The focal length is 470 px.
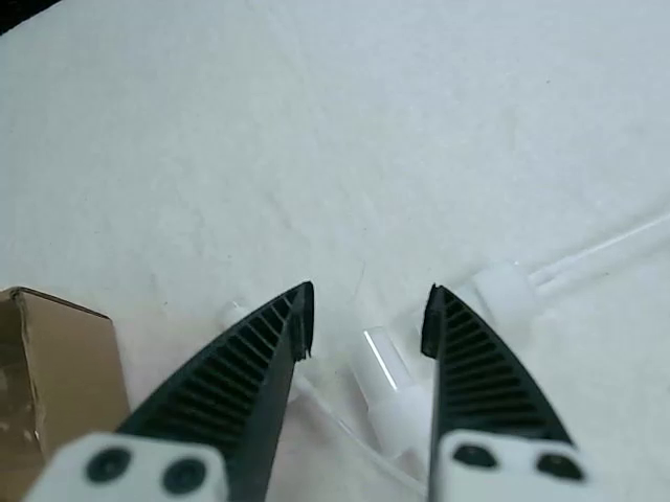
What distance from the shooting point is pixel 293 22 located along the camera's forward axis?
0.910 ft

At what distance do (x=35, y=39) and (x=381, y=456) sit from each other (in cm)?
35.7

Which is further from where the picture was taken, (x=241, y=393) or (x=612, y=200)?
(x=612, y=200)

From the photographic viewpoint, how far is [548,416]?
0.09 m

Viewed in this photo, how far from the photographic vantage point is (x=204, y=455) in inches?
2.98

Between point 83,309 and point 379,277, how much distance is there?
0.420ft

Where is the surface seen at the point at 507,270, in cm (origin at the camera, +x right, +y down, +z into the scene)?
(7.0, 1.0, 18.7)

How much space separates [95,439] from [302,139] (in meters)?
0.19

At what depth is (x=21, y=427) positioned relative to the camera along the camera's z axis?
0.671ft

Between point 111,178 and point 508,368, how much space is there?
23.6cm

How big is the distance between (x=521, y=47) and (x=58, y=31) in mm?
304

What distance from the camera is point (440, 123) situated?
0.23 m

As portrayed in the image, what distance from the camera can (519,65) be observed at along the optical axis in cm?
23.4

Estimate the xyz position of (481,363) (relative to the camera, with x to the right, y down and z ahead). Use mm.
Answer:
(32, 25, 101)

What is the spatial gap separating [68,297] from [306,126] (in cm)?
14.7

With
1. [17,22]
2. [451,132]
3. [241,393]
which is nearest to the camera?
[241,393]

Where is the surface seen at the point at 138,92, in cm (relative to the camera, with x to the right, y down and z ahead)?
(-11.4, -9.1, 28.6)

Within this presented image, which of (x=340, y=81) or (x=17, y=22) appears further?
(x=17, y=22)

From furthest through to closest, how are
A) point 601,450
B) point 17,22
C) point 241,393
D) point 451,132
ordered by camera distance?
point 17,22 → point 451,132 → point 601,450 → point 241,393

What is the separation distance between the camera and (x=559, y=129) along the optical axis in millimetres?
215

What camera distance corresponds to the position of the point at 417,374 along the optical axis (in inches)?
7.30

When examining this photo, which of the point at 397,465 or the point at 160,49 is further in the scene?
the point at 160,49

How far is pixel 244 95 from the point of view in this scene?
264 mm
